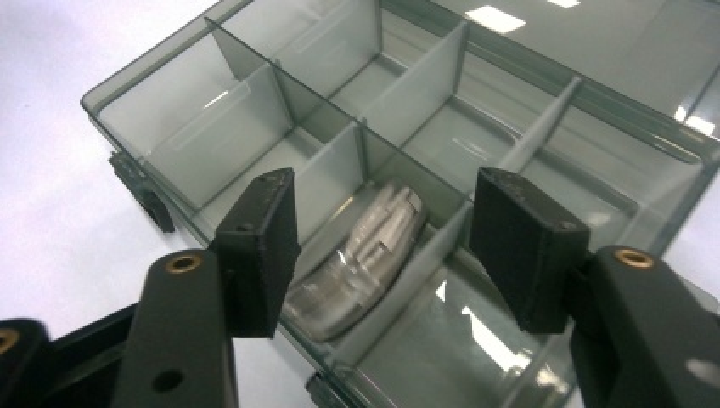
For the log: distance between the divider @ (425, 255) and the spot at (118, 58)? In centimetres, please. Reply in plain English. Straight line: 22.6 centimetres.
Need the farther of the spot at (629, 29) and the spot at (539, 131) from the camera. Reply in plain English. My answer is the spot at (629, 29).
Which is the more faraway one, the spot at (265, 327) or the divider @ (425, 255)? Reply in plain English. I think the divider @ (425, 255).
camera to the spot at (118, 58) distance pls
In centimetres, please. Reply in plain English. It's 22.2 centimetres away.
Find the distance between the spot at (70, 259) and the camera. In centimetres, please. Reply in plain English. That's 16.4 centimetres.
